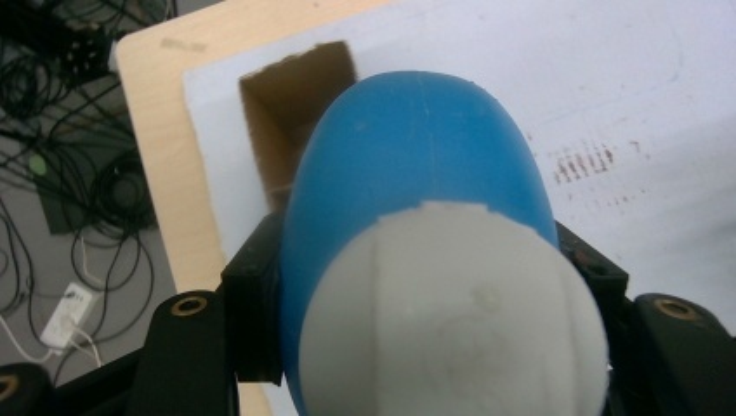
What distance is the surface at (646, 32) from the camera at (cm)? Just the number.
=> 44.8
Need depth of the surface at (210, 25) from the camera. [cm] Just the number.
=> 50.9
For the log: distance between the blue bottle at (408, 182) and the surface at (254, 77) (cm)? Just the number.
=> 29.0
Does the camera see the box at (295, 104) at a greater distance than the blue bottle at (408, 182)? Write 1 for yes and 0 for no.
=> 1
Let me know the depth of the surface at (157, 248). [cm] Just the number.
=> 117.3
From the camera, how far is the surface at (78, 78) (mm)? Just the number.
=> 1160
